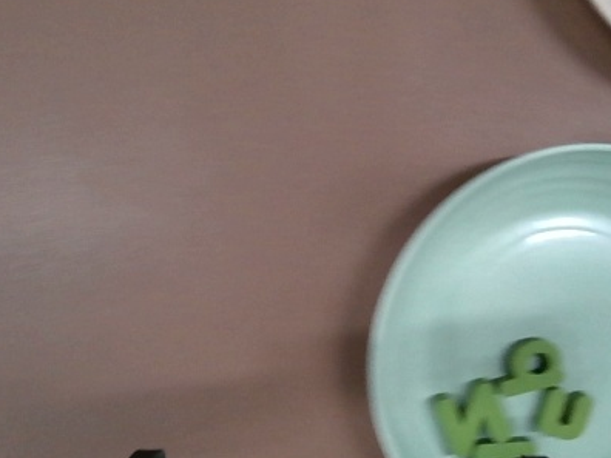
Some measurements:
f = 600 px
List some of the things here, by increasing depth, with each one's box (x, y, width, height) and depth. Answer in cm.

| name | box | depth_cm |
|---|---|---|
| green letter | [432, 379, 80, 79] | 28.3 |
| green letter | [500, 338, 63, 58] | 29.0 |
| green letter | [537, 387, 55, 52] | 29.4 |

